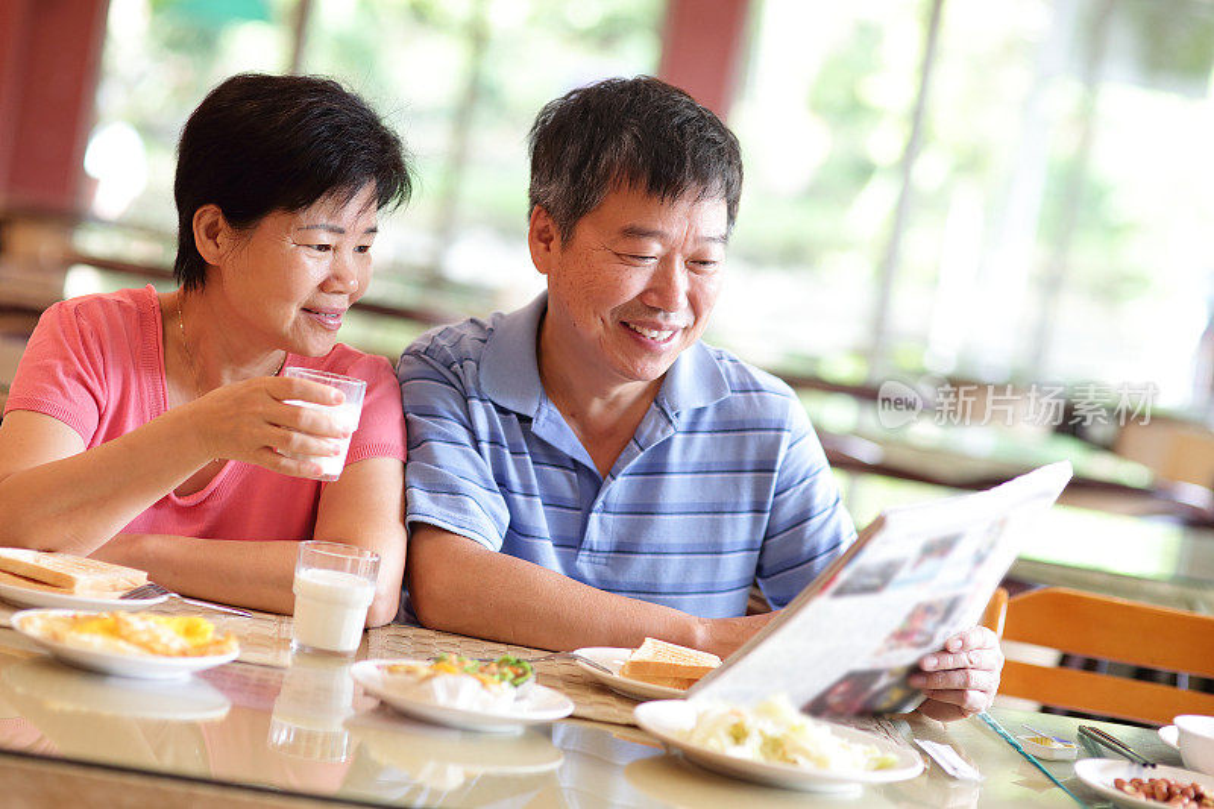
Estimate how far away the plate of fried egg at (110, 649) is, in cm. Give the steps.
Edge pixels: (14, 630), (240, 646)
Real span ≈ 16.9 cm
Apparent span = √((240 − 14)² + (646 − 630)²) = 227 px
Focal length ≈ 2630 px
Distance from the camera = focal length × real span / apparent span = 2630 × 16.9 / 227 = 195.8 cm
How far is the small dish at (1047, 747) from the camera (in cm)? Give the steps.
Edge pixels: (1017, 737), (1078, 750)
Real span ≈ 5.2 cm
Apparent span = √((1078 − 1017)² + (750 − 737)²) = 62 px
Distance from the camera = focal length × real span / apparent span = 2630 × 5.2 / 62 = 220.6 cm
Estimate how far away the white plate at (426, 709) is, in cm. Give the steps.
Edge pixels: (350, 671), (570, 715)
Real span ≈ 16.8 cm
Apparent span = √((570 − 350)² + (715 − 671)²) = 224 px
Distance from the camera = focal length × real span / apparent span = 2630 × 16.8 / 224 = 197.2 cm
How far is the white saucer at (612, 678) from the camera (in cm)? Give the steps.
Edge pixels: (571, 652), (686, 693)
Real span ≈ 9.8 cm
Apparent span = √((686 − 571)² + (693 − 652)²) = 122 px
Distance from the camera = focal length × real span / apparent span = 2630 × 9.8 / 122 = 211.3 cm
